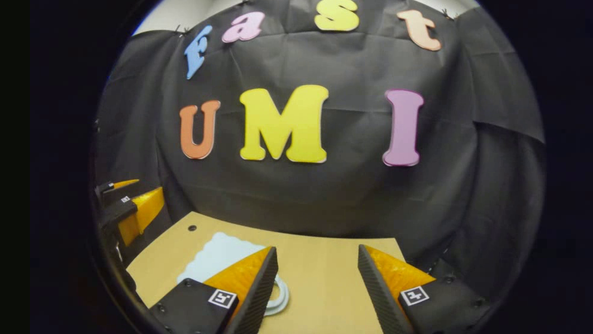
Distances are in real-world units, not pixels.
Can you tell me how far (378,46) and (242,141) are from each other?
75.0 centimetres

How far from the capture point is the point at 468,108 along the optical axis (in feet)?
1.988

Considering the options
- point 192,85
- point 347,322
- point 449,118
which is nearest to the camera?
point 347,322

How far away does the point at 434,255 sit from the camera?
0.806 metres

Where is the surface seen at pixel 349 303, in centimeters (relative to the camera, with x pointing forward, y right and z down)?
(45.3, 15.8, 47.5)

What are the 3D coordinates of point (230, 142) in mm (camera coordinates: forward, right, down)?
(868, -306, -134)

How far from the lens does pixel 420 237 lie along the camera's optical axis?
30.17 inches

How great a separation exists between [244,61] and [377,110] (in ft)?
2.083

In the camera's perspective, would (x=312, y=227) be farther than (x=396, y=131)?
Yes

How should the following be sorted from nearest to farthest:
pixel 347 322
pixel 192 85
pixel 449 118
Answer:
pixel 347 322, pixel 449 118, pixel 192 85

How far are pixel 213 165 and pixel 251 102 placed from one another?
0.395m

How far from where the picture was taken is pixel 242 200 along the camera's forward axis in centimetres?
90.4

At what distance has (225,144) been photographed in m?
0.877

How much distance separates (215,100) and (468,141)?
1217mm

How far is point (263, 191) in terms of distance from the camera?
33.47 inches

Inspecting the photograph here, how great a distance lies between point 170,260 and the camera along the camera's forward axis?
60.7 cm

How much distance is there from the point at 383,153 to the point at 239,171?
0.618m

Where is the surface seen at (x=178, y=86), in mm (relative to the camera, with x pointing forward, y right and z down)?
(910, -700, -551)

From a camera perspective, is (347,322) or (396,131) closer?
(347,322)

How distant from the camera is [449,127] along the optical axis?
0.644 metres

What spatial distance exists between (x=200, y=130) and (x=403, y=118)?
92.6cm

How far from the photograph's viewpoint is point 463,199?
0.706 metres

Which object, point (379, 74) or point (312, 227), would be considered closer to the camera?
point (379, 74)
